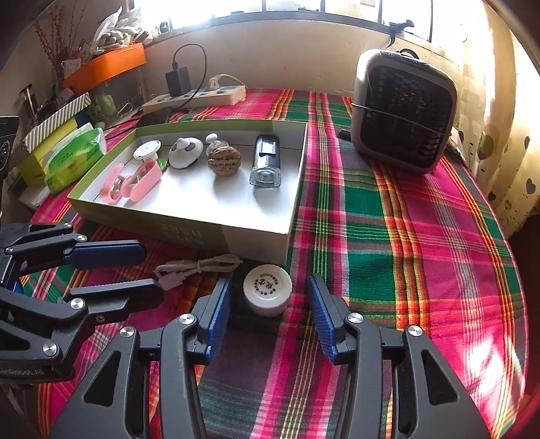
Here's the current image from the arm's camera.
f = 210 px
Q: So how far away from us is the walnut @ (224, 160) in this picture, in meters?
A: around 0.180 m
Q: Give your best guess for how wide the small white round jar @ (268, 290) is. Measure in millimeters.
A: around 27 mm
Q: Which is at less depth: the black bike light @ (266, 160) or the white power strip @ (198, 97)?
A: the black bike light
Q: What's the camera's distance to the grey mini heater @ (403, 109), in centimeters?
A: around 15.2 cm
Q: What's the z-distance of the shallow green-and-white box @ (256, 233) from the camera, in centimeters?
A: around 11.4 cm
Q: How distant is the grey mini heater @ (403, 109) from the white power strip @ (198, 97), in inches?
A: around 14.4 in
